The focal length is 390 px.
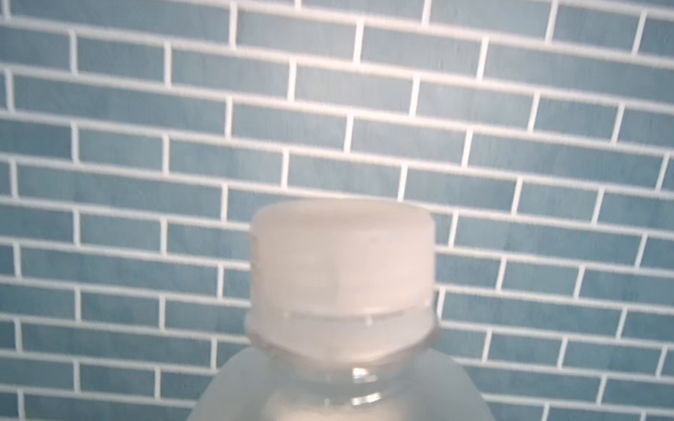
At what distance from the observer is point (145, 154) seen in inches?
16.24

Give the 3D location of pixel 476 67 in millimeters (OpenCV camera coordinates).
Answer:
(141, -134, 408)

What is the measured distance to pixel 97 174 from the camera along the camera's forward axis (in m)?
0.414

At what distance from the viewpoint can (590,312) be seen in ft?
1.482

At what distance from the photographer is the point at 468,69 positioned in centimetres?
40.9

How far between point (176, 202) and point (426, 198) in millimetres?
269

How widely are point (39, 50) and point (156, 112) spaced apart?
0.120 m

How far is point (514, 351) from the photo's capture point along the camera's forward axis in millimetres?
455

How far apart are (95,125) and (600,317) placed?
0.595 meters

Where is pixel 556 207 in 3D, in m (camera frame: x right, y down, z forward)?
(0.243, -0.001, 0.433)

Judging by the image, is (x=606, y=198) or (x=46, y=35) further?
(x=606, y=198)

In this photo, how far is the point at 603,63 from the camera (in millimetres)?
412

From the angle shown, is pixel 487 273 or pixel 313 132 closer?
pixel 313 132

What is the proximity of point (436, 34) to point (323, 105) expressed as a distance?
0.427ft

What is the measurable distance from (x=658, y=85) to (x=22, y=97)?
650mm

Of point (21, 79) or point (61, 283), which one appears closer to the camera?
point (21, 79)

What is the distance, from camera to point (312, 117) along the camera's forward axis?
16.22 inches

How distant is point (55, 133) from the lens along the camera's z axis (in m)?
0.407

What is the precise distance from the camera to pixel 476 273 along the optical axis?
1.445 ft

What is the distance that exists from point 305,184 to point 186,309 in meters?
0.188

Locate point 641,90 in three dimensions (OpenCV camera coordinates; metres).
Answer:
(0.317, -0.114, 0.417)
